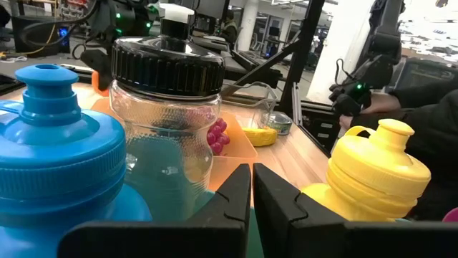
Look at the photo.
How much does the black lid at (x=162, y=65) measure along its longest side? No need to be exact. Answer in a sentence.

In the real world, the longest dimension of the black lid at (x=162, y=65) is about 0.06 m.

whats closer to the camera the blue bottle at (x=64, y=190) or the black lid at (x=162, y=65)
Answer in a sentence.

The nearer to the camera, of the blue bottle at (x=64, y=190) and the black lid at (x=162, y=65), is the blue bottle.

